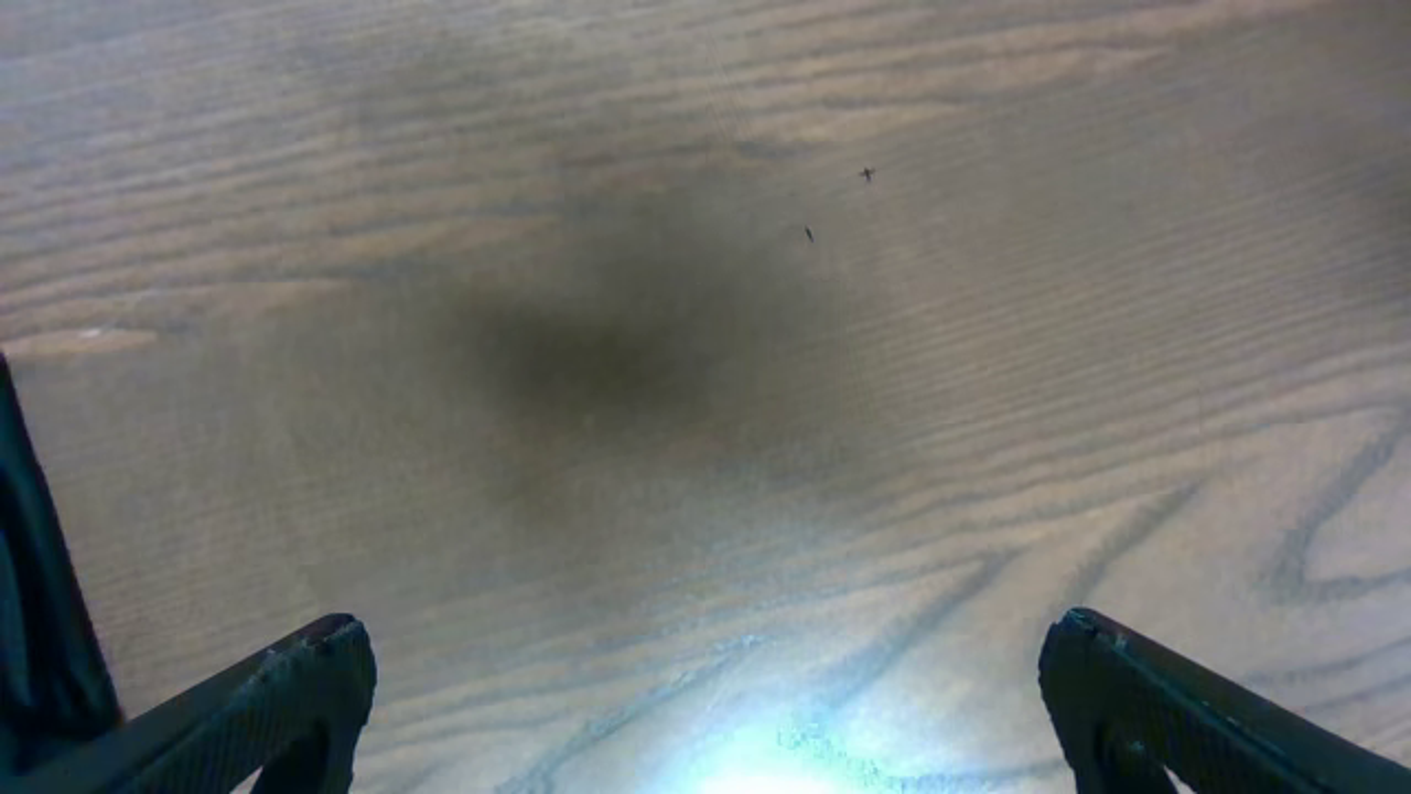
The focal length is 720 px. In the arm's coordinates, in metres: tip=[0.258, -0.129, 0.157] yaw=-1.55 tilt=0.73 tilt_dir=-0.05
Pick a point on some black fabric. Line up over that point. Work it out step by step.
Black fabric: pixel (60, 713)
Where the gripper would land: (678, 616)
Gap right in the image ≈ -0.197 m
Gap up in the image ≈ -0.031 m
Image right, in the arm's axes = (cos(yaw), sin(yaw)) = (cos(-1.55), sin(-1.55)) = (0.021, -1.000)
Image up, in the arm's axes = (-sin(yaw), cos(yaw)) = (1.000, 0.021)
Move = gap right × image right + gap up × image up = -0.197 × (0.021, -1.000) + (-0.031) × (1.000, 0.021) = (-0.035, 0.196) m
New position = tip + move = (0.258, -0.129) + (-0.035, 0.196) = (0.223, 0.067) m
Distance to move = √((-0.035)² + 0.196²) = 0.199 m
Already lined up (within 0.02 m)? 0.199 ≥ 0.02, so no
